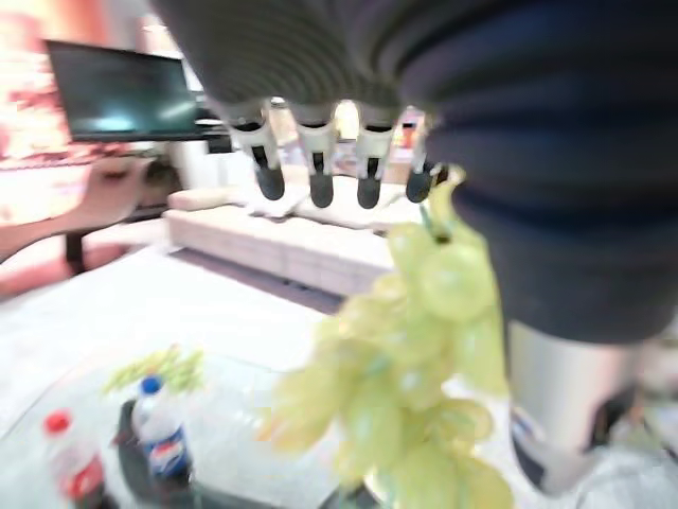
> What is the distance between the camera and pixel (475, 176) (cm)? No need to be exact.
6 cm
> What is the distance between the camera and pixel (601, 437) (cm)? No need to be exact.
7 cm
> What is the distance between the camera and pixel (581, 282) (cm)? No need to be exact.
6 cm
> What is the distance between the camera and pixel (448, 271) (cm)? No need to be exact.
12 cm
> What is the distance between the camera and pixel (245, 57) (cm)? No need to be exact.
6 cm
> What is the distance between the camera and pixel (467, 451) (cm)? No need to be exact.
12 cm
